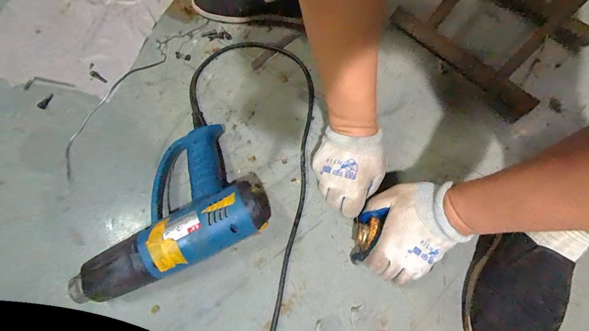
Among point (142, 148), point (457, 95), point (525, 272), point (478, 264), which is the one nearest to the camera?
point (525, 272)

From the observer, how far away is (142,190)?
1.384ft

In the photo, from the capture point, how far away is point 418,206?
32.1 cm

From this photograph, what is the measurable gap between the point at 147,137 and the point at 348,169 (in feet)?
1.08

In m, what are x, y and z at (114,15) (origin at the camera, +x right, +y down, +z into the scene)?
(-0.354, -0.296, 0.550)

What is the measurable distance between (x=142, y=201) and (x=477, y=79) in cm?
61.5

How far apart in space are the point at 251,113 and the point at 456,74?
0.39 meters

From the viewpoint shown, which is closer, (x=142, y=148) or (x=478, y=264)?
(x=478, y=264)

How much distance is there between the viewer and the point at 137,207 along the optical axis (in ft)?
1.35

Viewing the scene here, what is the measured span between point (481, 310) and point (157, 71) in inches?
24.41

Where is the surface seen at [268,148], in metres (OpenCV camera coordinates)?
(-0.043, -0.028, 0.455)

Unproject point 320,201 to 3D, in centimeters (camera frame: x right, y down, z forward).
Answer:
(4.0, 5.5, 42.4)

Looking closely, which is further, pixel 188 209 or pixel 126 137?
pixel 126 137

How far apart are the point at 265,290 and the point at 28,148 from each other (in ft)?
1.44

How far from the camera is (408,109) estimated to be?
0.50 metres

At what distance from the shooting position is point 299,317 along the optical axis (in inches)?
14.37

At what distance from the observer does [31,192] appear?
41.9 centimetres

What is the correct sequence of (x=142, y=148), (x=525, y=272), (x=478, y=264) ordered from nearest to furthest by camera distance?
(x=525, y=272) → (x=478, y=264) → (x=142, y=148)

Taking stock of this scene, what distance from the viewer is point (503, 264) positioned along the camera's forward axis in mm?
356

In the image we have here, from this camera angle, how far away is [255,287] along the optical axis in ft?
1.23

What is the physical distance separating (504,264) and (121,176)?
547mm

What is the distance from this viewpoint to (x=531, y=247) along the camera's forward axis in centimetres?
33.6

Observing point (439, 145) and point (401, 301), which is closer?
point (401, 301)
